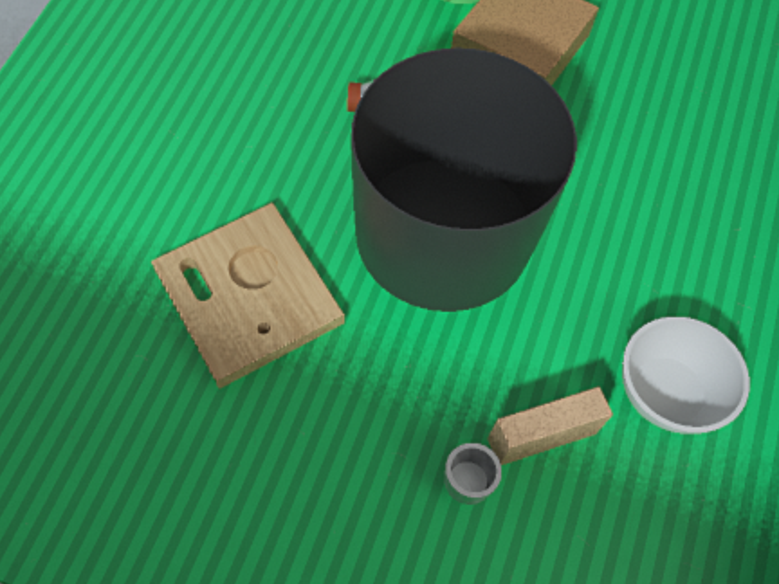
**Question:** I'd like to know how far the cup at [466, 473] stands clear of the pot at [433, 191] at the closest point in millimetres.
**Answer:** Around 136 millimetres

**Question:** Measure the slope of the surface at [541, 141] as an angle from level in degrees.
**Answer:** Around 88°

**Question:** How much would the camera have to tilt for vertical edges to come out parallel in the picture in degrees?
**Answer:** Around 63°

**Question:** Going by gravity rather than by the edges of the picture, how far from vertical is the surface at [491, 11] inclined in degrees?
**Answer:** Around 90°

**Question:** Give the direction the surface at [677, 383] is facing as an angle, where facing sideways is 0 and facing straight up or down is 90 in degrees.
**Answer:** Around 90°

